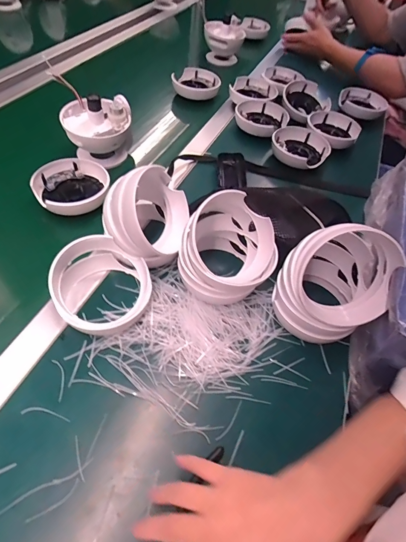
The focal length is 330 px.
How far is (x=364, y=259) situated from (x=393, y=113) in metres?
0.93

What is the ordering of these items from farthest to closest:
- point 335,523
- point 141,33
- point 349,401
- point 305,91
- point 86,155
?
point 141,33 > point 305,91 > point 86,155 > point 349,401 > point 335,523

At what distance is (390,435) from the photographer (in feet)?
0.94

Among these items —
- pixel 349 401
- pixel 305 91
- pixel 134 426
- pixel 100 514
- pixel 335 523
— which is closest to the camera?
pixel 335 523

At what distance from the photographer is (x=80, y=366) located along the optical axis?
37.9 centimetres

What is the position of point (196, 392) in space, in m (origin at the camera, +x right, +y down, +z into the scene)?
(-0.008, 0.138, 0.375)

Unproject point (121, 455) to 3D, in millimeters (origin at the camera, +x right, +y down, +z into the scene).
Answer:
(-82, 185, 329)

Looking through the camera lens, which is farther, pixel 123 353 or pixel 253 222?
pixel 253 222

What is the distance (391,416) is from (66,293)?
39.7 cm

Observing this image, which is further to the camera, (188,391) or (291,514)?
(188,391)

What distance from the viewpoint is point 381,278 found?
0.40 meters

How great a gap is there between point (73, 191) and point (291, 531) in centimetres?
53.1

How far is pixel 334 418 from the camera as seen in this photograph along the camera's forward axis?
37.0 cm

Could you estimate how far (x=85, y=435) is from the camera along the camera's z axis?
1.103 ft

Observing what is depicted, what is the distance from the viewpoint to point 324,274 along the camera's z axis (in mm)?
478

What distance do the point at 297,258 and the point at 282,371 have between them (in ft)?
0.46

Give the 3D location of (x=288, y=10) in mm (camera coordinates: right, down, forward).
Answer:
(491, -1494, 1887)

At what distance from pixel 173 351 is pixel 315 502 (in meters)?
0.21

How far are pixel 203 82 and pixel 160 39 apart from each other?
2.126ft

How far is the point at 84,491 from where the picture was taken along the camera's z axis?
30.8 cm

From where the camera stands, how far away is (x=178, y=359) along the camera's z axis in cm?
39.4

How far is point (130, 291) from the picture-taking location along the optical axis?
44.9cm

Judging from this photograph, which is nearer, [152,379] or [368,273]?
[152,379]
